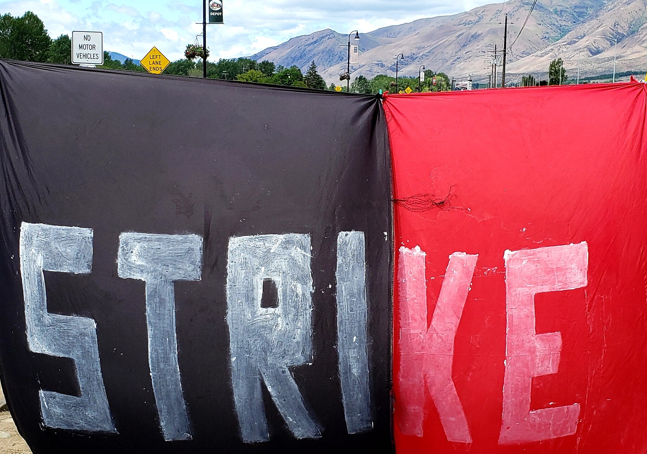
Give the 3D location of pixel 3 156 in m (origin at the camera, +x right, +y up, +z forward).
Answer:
(-0.98, 0.21, 2.35)

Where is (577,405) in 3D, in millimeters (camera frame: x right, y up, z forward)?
(800, -561, 2307)

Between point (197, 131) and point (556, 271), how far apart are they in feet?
3.87

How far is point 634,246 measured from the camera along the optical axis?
7.60 feet

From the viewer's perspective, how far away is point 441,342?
7.40 ft

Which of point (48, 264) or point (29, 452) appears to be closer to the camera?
point (48, 264)

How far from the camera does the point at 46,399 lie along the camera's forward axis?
93.7 inches

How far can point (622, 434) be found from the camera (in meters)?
2.38

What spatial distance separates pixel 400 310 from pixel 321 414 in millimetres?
404

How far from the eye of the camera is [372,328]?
224cm

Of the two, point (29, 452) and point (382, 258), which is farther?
point (29, 452)

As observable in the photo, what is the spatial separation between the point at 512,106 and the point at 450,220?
0.44m

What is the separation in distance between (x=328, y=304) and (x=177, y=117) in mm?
732

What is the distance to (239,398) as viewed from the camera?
7.49 ft

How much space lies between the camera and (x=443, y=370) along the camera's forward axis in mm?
2264

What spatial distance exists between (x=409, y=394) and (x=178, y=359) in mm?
715

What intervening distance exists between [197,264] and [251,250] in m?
0.17

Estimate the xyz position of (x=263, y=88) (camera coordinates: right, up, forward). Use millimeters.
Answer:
(-187, 435, 2381)

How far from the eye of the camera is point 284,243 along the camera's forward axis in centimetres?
227

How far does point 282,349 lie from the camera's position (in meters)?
2.27
